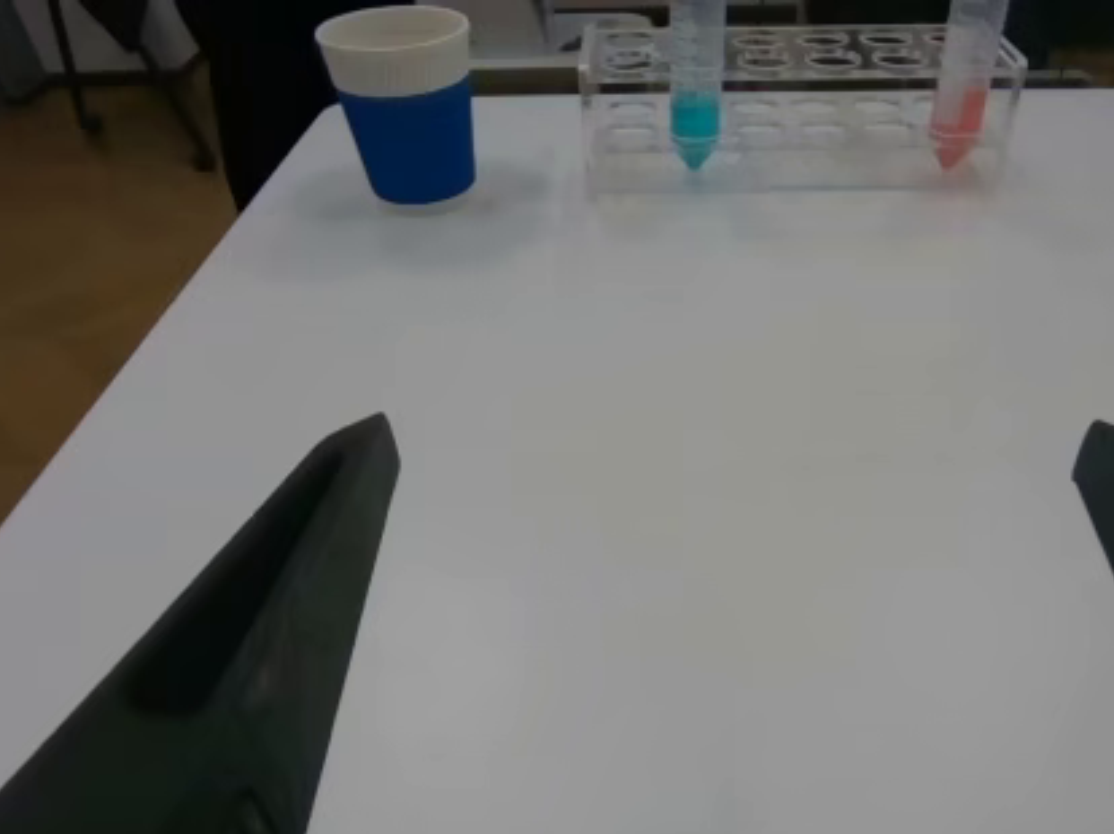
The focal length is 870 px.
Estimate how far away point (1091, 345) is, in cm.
39.0
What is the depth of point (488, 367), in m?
0.382
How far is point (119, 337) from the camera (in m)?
1.702
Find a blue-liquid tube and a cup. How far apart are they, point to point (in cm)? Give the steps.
Blue-liquid tube: at (692, 95), depth ≈ 46.6 cm
Cup: at (394, 49), depth ≈ 41.2 cm
Offset in the image plane ≈ 14.4 cm
Depth offset = 46.6 − 41.2 = 5.4 cm
Straight-line distance = √(offset in the image plane² + depth offset²) = √(14.4² + 5.4²) = 15.4 cm
